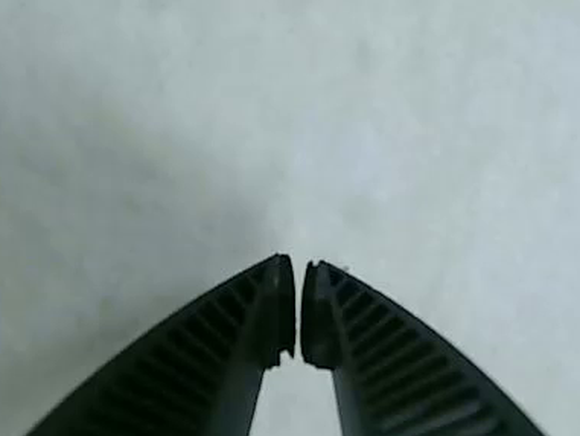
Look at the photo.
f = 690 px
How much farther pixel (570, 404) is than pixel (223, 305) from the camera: 5.3 centimetres.
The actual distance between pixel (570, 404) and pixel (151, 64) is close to 12.4 centimetres.
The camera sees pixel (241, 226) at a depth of 13.6 centimetres.
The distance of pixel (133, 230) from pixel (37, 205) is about 1.7 centimetres.
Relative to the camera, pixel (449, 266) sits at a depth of 15.1 centimetres.
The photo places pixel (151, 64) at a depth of 12.8 centimetres.
